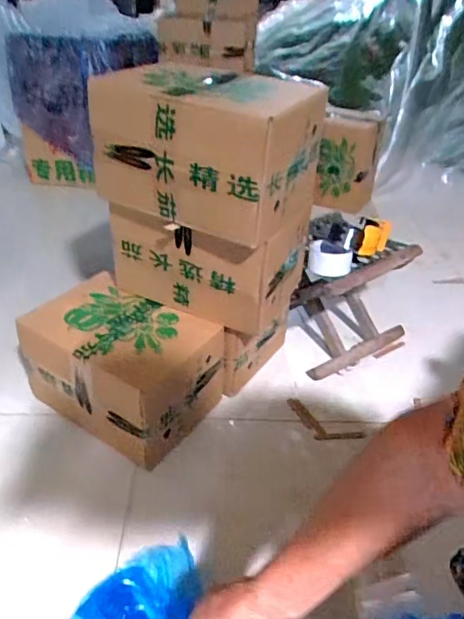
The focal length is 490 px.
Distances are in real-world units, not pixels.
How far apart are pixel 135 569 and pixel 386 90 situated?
7.804 ft

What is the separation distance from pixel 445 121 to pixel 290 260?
179.5cm

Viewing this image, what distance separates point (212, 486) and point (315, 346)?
1.356 feet

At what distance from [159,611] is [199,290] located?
0.46 meters

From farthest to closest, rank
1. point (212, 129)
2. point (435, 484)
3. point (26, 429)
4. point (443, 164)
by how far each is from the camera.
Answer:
point (443, 164), point (26, 429), point (212, 129), point (435, 484)

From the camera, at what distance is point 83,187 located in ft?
5.33

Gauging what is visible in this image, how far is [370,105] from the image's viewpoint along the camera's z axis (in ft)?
7.33

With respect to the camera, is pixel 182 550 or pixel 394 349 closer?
pixel 182 550

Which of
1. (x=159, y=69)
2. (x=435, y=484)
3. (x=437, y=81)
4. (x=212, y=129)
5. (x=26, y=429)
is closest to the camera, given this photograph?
(x=435, y=484)

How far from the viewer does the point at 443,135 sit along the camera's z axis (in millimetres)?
2164

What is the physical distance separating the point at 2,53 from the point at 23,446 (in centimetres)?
142.7

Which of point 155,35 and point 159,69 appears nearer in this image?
point 159,69

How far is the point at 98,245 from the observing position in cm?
150.7

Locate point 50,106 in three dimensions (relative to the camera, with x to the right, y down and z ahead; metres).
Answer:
(-0.572, -0.641, 1.542)

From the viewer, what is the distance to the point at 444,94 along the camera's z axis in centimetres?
234.2

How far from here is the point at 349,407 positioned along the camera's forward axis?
0.93 meters

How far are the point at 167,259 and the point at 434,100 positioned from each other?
2046 mm

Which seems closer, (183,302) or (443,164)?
(183,302)

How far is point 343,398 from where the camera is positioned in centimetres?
94.6

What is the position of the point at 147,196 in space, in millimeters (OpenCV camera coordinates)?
(-126, -168, 727)

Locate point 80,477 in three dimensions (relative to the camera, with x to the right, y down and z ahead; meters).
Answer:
(-0.240, 0.266, 0.771)

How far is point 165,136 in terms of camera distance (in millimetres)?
656

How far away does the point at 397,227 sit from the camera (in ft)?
5.68
